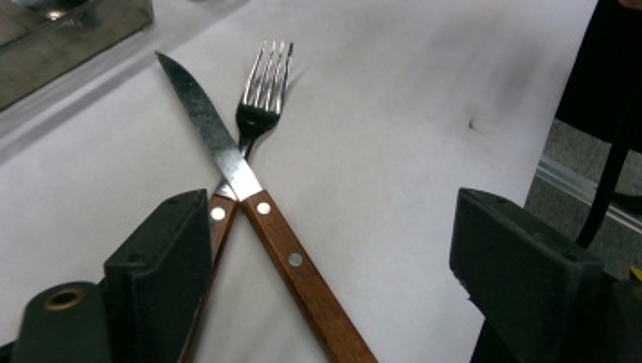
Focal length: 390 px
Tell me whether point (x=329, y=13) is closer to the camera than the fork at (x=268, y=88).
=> no
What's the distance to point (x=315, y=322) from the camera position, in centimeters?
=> 15.2 centimeters
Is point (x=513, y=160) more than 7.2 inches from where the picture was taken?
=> yes
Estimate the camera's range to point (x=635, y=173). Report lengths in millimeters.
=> 1153 millimeters
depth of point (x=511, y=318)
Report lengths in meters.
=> 0.081 meters
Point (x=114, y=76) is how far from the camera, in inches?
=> 8.4 inches
